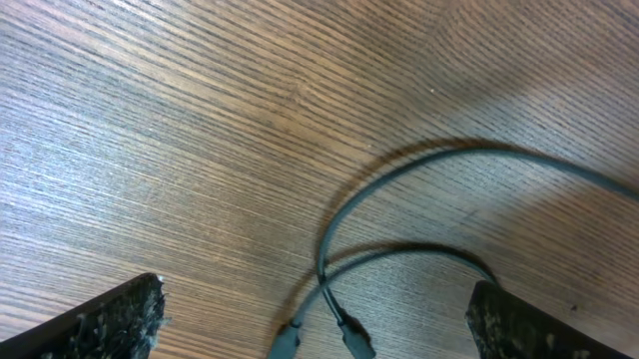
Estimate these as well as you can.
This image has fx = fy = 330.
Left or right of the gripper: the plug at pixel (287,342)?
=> left
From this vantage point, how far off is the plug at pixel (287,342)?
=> 187 millimetres
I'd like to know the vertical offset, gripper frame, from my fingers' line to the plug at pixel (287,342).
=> down: 94 millimetres
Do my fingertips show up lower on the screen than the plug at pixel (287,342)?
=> no
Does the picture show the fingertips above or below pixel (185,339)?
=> above
